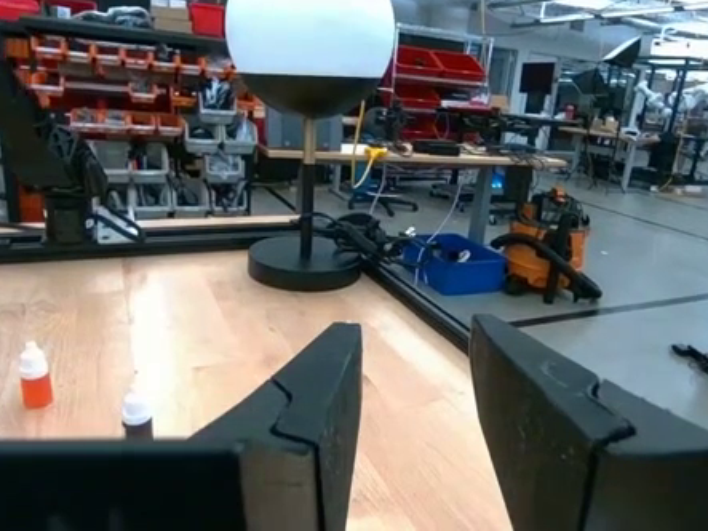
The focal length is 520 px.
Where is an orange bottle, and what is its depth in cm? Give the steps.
Pixel: (35, 378)
Edges: (30, 341), (38, 406)
Apparent span = sqrt((38 - 30)^2 + (406 - 341)^2) = 65 px
Real span: about 4.9 cm
Distance = focal length * real span / apparent span = 520 * 4.9 / 65 = 39.2 cm
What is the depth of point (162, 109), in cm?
238.3
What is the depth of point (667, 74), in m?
5.215
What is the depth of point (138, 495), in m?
0.036
